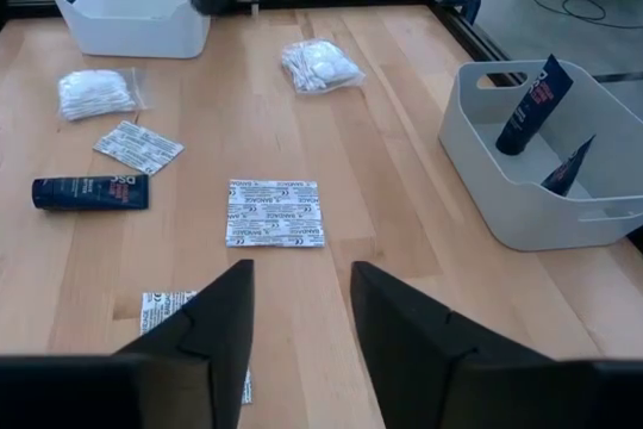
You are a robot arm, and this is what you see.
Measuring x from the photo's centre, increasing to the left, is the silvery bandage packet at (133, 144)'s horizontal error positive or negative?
positive

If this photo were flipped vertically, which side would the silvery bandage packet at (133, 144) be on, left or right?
left

